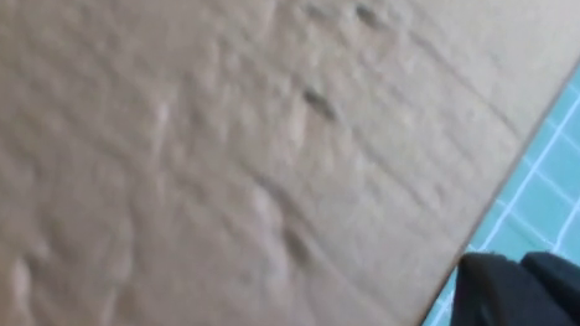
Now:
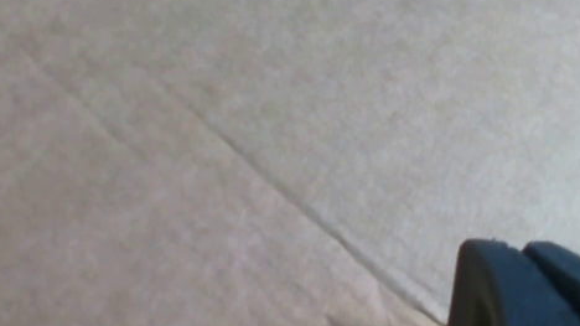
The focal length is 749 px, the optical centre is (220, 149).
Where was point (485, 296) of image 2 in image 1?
on the gripper
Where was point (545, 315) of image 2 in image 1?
on the gripper
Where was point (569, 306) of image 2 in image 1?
on the gripper
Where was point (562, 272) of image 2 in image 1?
on the gripper
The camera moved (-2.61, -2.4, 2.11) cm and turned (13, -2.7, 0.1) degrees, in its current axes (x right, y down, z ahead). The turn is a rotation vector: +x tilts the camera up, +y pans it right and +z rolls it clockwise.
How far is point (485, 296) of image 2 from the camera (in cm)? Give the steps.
Match in image 1: it moves with the camera, so can't triangulate
Estimated depth ≈ 9.9 cm
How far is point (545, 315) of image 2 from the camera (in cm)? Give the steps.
Match in image 1: it moves with the camera, so can't triangulate
Estimated depth ≈ 9.3 cm
